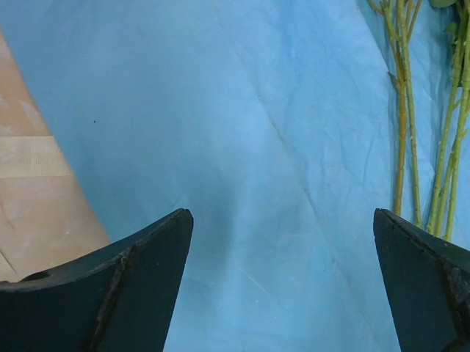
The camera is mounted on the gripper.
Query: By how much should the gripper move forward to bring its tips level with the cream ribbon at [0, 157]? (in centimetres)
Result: 4.6 centimetres.
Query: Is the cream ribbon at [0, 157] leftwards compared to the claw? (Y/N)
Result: Y.
